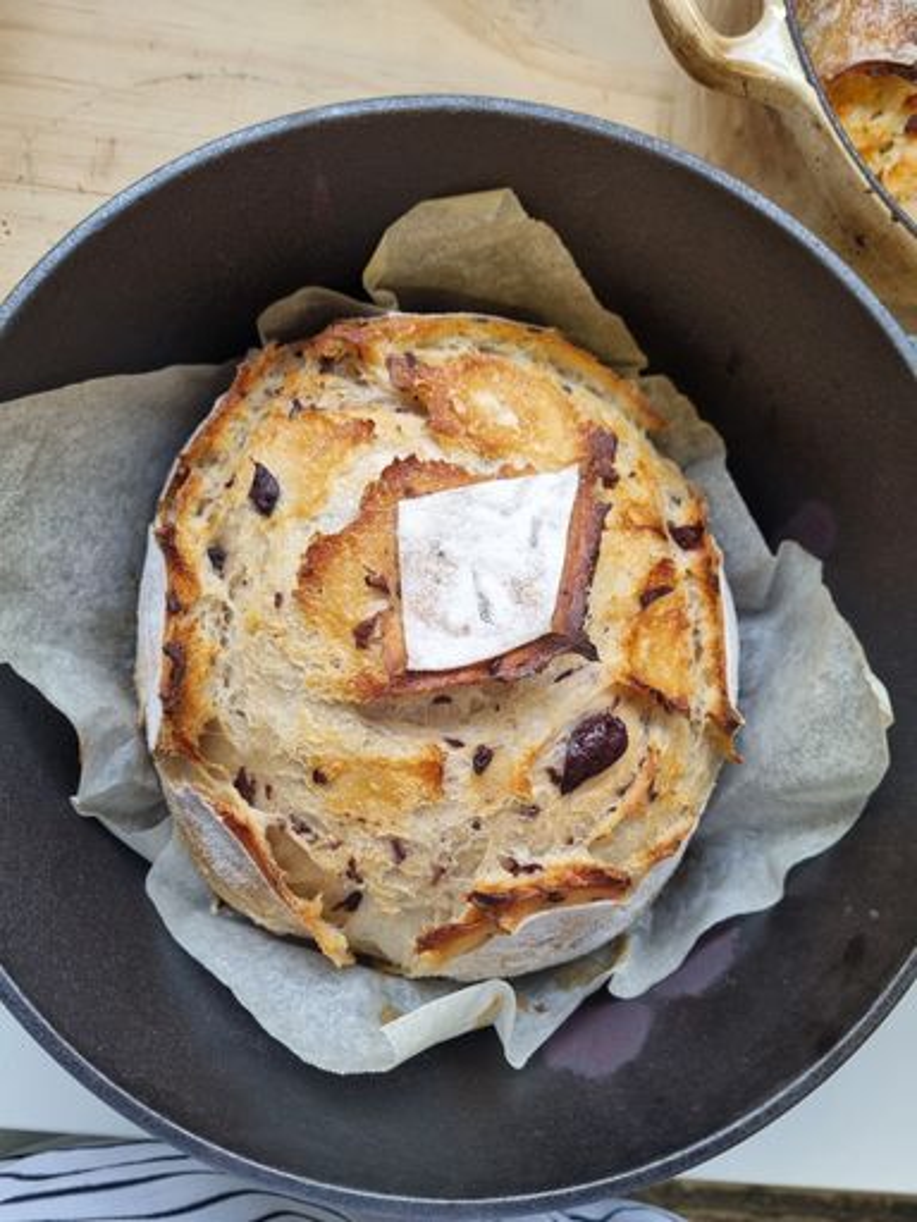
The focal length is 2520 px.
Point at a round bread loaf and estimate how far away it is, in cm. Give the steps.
Pixel: (388, 738)
Edges: (359, 323), (497, 972)
Apparent size = √((497 − 359)² + (972 − 323)²) = 664 px
True size ≈ 20.5 cm
Depth = focal length × true size / apparent size = 2520 × 20.5 / 664 = 77.8 cm
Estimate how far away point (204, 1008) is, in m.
0.811
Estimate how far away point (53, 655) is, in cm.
80.4
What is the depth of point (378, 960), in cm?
81.0
